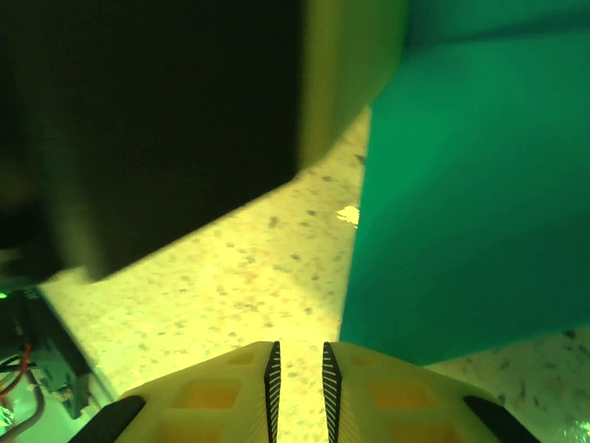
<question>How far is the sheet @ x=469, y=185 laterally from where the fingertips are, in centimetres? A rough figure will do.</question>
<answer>3 centimeters right.</answer>
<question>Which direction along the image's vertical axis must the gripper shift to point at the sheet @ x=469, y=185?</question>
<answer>Up.</answer>
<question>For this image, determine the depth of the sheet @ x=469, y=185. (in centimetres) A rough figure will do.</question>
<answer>About 7 centimeters.</answer>
